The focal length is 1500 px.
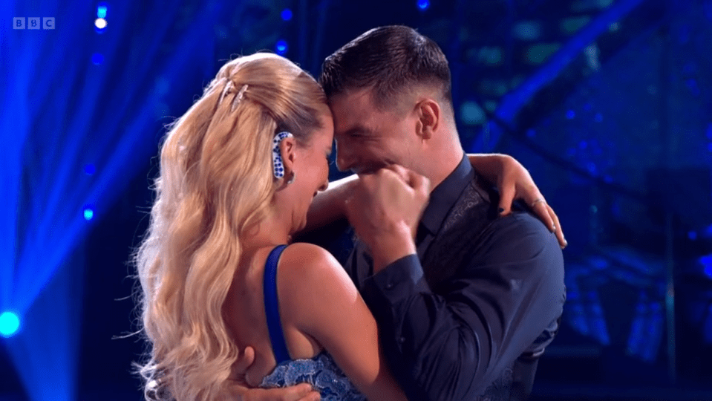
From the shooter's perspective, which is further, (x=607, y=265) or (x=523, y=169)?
(x=607, y=265)

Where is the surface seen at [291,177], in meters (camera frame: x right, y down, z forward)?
(-0.13, -0.04, 2.93)

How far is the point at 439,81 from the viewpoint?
3500mm

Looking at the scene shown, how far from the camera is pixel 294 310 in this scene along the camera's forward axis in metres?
2.71

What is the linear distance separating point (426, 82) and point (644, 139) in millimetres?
5815

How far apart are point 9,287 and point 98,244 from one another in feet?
2.45

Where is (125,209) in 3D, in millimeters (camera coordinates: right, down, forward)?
(-1417, 57, 9211)

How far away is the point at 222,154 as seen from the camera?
2.79 m

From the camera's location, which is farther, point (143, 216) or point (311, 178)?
point (143, 216)

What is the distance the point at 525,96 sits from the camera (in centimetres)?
948

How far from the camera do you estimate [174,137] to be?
295 centimetres

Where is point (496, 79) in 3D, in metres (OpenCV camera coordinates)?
(0.89, -0.76, 9.44)

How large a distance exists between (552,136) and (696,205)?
1.02 metres

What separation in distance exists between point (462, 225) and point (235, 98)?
0.65 m

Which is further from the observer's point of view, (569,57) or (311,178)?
(569,57)

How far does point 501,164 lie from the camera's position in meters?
3.50

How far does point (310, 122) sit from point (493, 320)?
22.7 inches

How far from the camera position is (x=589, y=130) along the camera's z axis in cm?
920

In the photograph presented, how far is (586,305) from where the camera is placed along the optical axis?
29.9ft

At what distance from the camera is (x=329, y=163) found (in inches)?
129

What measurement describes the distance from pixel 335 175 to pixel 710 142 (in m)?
2.28
